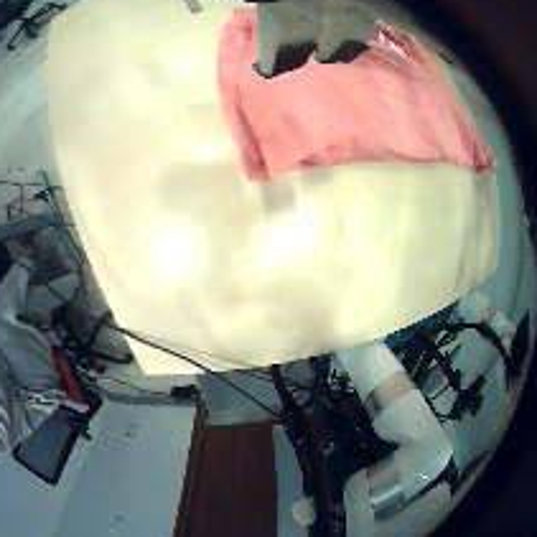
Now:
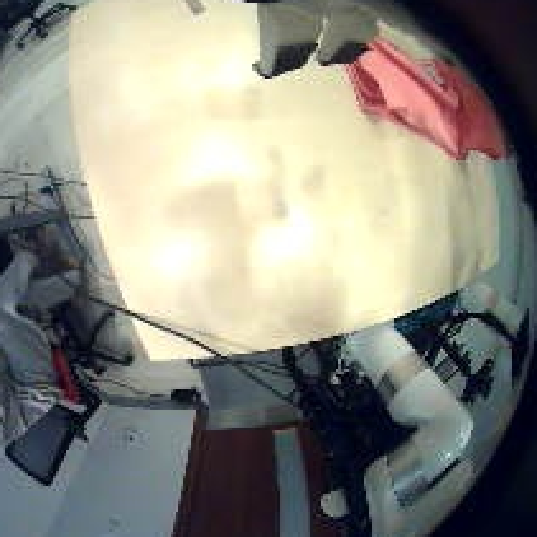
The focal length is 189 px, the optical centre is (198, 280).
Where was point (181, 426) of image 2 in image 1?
[182, 423]
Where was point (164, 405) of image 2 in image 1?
[164, 403]
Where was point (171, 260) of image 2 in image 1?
[160, 284]
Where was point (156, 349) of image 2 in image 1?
[151, 363]
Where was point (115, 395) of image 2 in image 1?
[116, 393]
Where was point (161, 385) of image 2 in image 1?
[161, 383]
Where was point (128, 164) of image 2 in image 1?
[112, 188]
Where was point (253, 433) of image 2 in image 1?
[252, 430]
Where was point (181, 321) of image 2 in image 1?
[174, 337]
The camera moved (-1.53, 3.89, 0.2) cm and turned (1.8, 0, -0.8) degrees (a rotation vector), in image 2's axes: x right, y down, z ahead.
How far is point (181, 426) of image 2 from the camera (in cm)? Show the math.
In image 1: (182, 423)
Lens distortion: too large to triangulate
Depth ≈ 130.0 cm
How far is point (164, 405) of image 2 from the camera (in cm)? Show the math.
In image 1: (164, 403)
Lens distortion: too large to triangulate
Depth ≈ 149.6 cm
